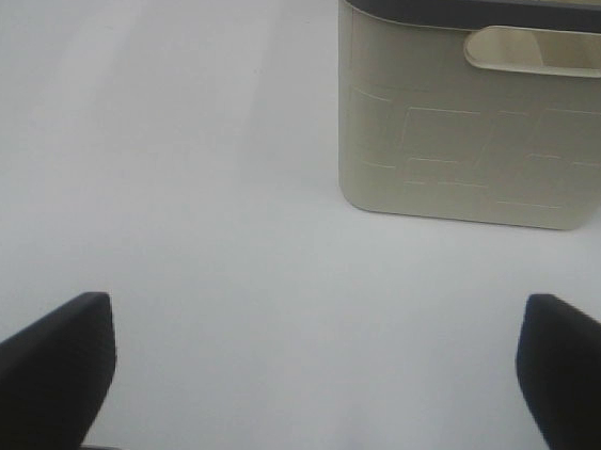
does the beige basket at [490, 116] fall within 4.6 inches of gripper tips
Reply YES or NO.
NO
